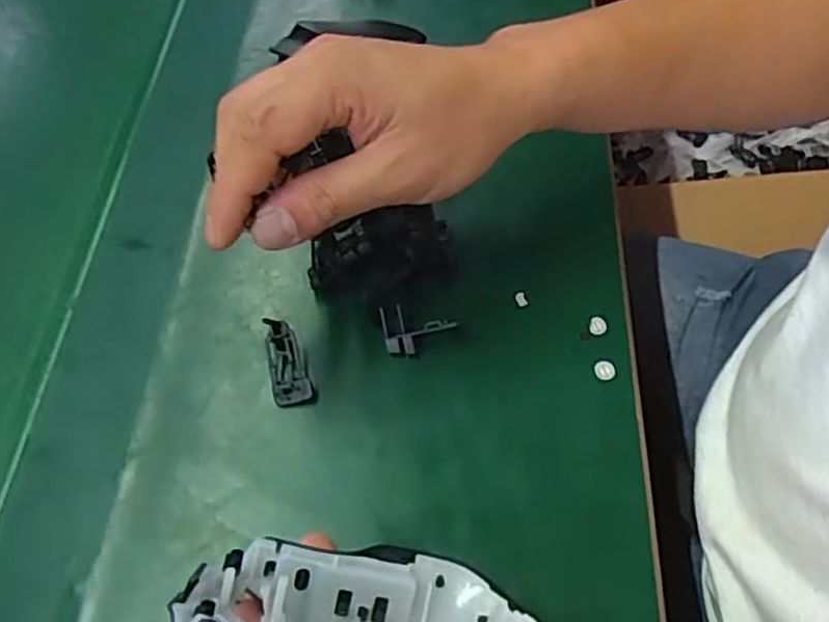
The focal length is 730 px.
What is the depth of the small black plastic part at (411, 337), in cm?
38.3
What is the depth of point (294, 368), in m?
0.355
